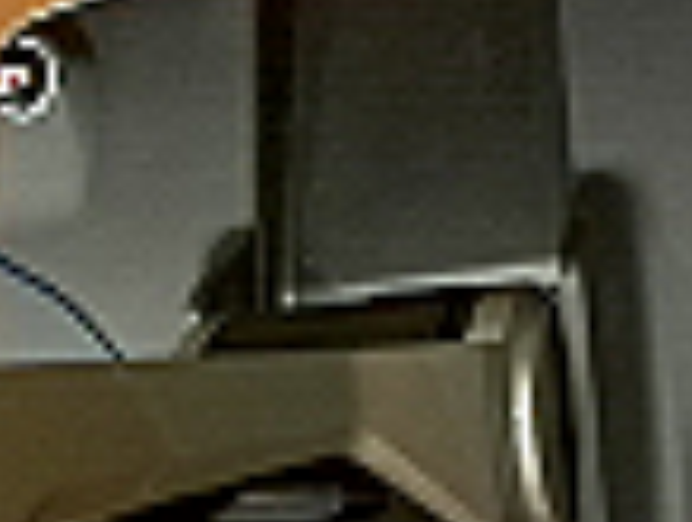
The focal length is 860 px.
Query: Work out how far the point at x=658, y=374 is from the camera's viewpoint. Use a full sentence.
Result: Seen from the camera, the point at x=658, y=374 lies at a depth of 362 millimeters.
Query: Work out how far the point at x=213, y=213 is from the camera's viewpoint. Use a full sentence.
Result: Seen from the camera, the point at x=213, y=213 lies at a depth of 522 millimeters.
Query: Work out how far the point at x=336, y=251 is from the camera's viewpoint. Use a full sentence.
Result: Seen from the camera, the point at x=336, y=251 lies at a depth of 499 millimeters.
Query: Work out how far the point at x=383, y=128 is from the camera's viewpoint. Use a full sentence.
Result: Seen from the camera, the point at x=383, y=128 lies at a depth of 499 millimeters.
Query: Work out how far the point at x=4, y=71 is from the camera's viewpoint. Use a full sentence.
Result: Seen from the camera, the point at x=4, y=71 lies at a depth of 607 millimeters.
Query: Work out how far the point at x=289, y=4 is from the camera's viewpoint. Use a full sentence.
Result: Seen from the camera, the point at x=289, y=4 lies at a depth of 548 millimeters.
